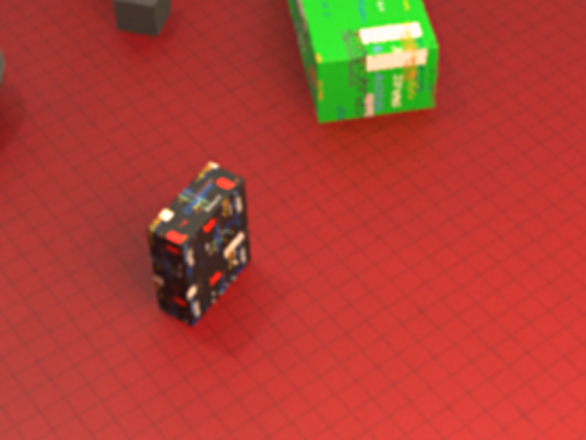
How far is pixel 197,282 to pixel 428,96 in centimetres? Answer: 25.4 cm.
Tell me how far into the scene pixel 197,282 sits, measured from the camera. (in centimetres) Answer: 91.0 cm.
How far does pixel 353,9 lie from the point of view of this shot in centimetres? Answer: 104.5 cm.
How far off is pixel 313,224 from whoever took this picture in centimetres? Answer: 98.9 cm.
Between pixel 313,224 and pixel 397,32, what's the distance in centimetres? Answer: 15.9 cm.
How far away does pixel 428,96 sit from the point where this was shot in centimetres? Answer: 105.3 cm.
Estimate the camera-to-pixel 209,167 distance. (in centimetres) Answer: 91.3 cm.
